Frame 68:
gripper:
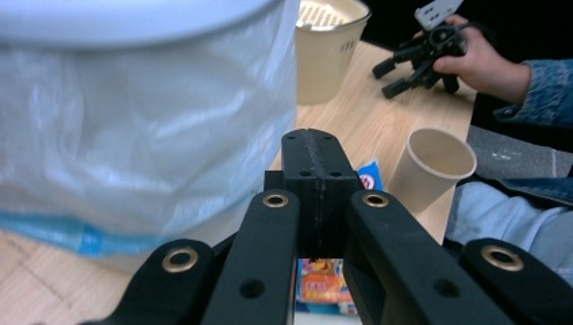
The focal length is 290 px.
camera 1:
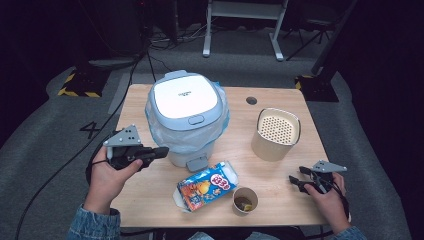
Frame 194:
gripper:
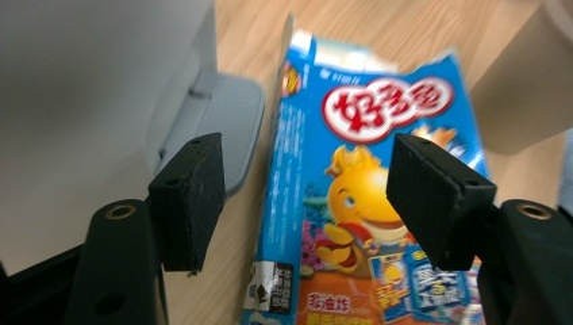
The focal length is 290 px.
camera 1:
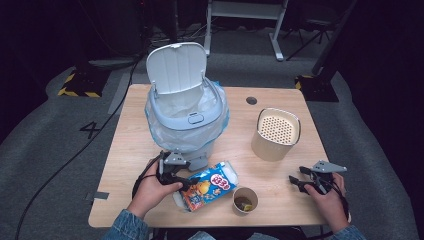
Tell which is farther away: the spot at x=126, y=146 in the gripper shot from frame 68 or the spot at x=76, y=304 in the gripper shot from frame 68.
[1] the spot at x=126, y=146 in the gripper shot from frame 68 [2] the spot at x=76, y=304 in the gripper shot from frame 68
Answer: [2] the spot at x=76, y=304 in the gripper shot from frame 68
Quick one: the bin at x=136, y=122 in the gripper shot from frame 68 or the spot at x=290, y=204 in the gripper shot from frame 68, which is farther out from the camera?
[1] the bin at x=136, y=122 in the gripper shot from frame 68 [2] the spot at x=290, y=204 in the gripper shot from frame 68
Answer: [1] the bin at x=136, y=122 in the gripper shot from frame 68
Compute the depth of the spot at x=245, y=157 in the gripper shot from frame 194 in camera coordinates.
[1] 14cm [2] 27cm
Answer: [1] 14cm
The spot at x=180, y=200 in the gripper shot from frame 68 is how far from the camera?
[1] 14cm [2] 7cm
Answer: [1] 14cm
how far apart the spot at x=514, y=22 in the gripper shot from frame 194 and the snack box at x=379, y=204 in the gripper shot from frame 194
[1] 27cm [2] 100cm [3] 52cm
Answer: [1] 27cm
